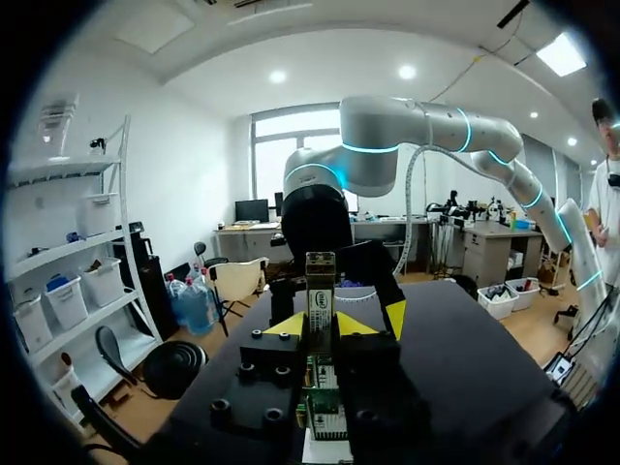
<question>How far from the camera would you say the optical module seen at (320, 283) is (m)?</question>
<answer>about 0.10 m</answer>
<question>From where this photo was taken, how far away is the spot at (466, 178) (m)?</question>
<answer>about 2.41 m</answer>
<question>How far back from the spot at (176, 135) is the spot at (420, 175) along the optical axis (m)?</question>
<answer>about 0.88 m</answer>
